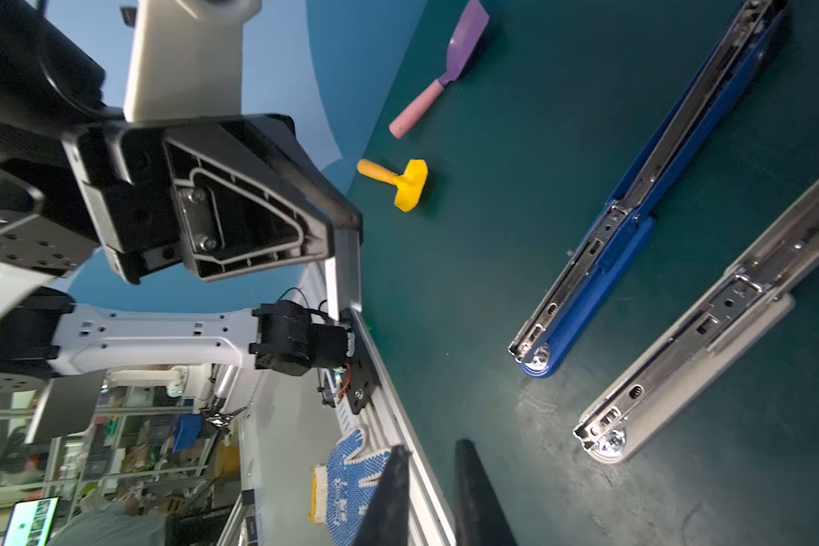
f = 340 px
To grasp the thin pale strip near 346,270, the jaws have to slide left.
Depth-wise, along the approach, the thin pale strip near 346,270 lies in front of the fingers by 2.4in.
